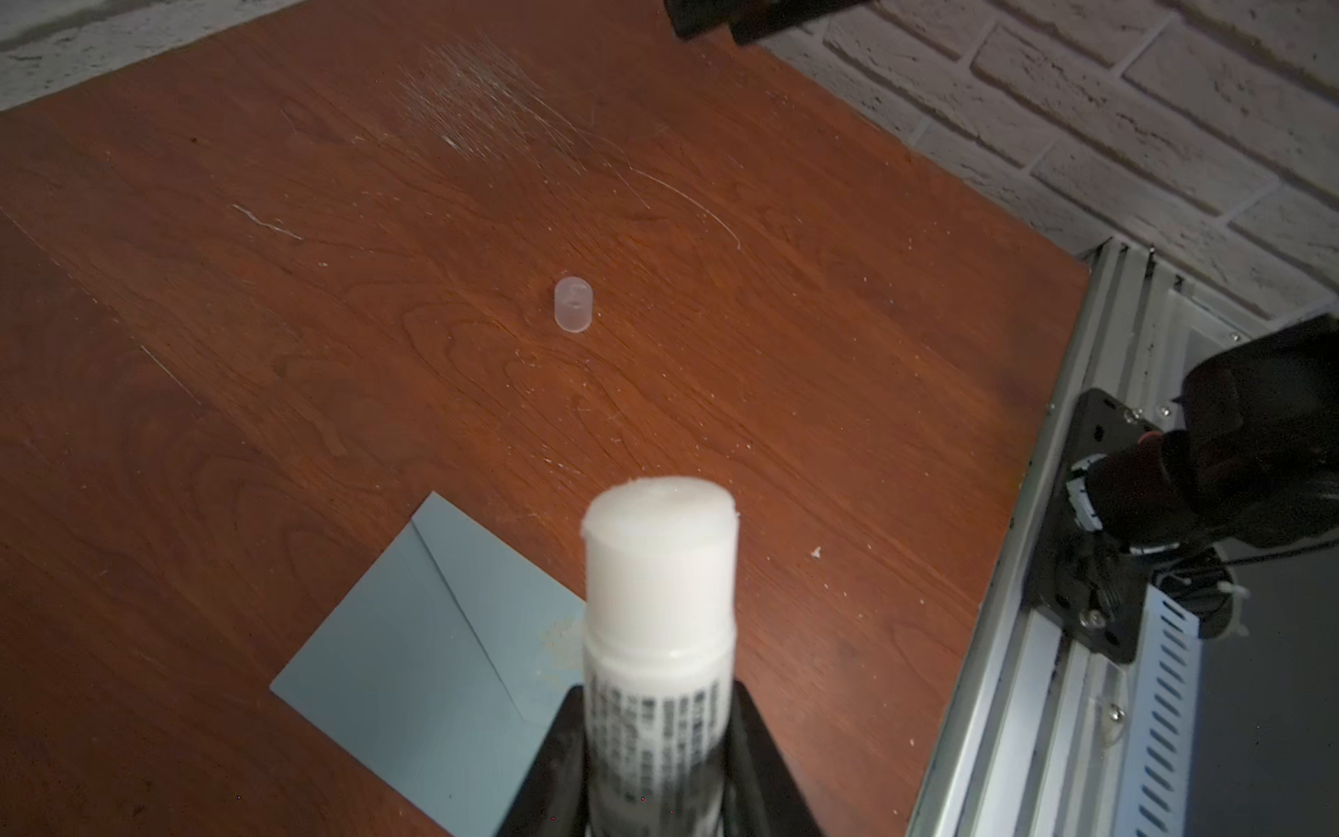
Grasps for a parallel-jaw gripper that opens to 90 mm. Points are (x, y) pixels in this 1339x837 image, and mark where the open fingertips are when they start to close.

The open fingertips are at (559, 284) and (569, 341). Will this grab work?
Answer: Yes

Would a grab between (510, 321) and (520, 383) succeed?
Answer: No

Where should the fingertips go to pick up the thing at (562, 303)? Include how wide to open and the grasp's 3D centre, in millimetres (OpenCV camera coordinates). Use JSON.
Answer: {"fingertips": [[540, 309], [607, 313]], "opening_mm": 46, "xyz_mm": [-59, -82, 332]}

